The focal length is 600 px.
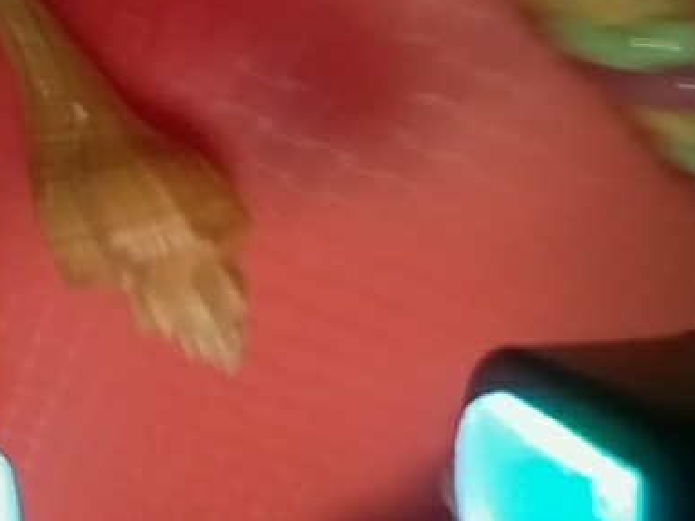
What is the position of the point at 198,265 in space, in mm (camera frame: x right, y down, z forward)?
(-22, 1, 90)

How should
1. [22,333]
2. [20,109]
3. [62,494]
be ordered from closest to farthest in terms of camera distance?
[20,109], [22,333], [62,494]

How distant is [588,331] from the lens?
0.455 ft

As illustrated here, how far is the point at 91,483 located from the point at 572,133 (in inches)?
5.36

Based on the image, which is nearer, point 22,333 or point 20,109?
point 20,109

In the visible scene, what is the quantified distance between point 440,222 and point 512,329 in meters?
0.032

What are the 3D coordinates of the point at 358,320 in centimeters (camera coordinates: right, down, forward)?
(0.2, 1.3, 13.0)

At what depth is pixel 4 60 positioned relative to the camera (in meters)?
0.093

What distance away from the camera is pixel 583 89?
11.1 centimetres

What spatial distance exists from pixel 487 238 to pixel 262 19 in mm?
61

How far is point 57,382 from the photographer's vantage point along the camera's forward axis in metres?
0.129

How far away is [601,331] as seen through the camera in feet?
0.456

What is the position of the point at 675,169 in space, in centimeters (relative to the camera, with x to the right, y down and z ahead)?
(6.3, -1.7, 12.1)

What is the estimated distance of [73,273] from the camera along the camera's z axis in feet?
0.288

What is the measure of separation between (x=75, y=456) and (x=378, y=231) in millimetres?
93

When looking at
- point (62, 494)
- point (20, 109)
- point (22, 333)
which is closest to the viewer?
point (20, 109)

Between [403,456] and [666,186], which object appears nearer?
[666,186]

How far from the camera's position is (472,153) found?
0.114 meters

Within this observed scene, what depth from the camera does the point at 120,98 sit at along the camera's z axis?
0.302 ft

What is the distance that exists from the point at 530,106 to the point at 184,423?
0.101 m

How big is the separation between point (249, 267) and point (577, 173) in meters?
0.065

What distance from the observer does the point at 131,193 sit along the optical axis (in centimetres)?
8.3

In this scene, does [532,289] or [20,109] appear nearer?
[20,109]
